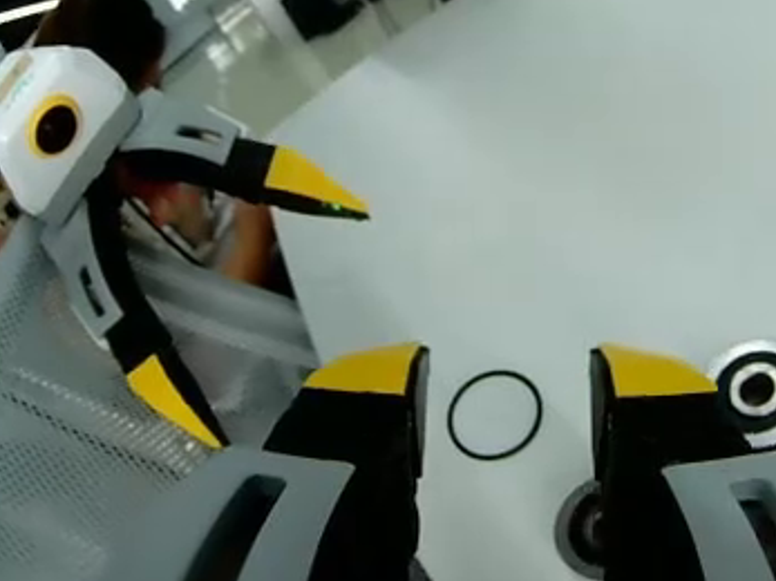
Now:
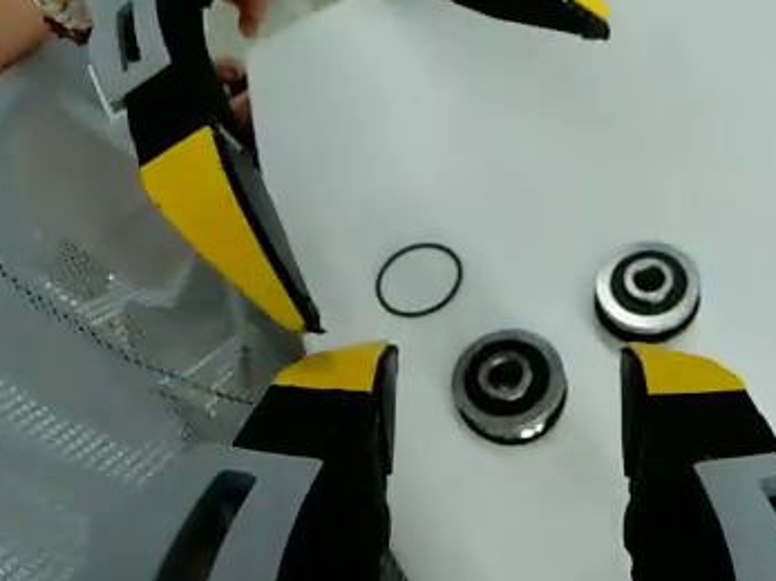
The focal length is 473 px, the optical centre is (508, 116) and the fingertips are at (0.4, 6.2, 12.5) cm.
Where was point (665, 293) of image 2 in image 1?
out of view
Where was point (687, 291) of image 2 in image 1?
out of view
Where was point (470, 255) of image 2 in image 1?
[548, 383]
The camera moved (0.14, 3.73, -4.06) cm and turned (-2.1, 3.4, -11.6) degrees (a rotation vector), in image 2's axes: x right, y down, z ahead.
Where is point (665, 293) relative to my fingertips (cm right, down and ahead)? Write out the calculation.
In image 1: out of view, so can't triangulate
Depth by eye ≈ 16.4 cm
Right of the camera ≈ 5.9 cm
Down from the camera ≈ 6.7 cm
From the fingertips = (right, down, depth) - fingertips = (5.9, 6.7, 16.4) - (0.4, 6.2, 12.5) = (5.5, 0.5, 3.9) cm
Between the fingers? no
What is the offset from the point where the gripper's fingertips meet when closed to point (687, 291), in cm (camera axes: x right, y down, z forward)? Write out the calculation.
In image 1: out of view, so can't triangulate
Depth by eye ≈ 16.4 cm
Right of the camera ≈ 6.9 cm
Down from the camera ≈ 6.7 cm
From the fingertips = (right, down, depth) - fingertips = (6.9, 6.7, 16.4) - (0.4, 6.2, 12.5) = (6.5, 0.5, 3.9) cm
Between the fingers? no
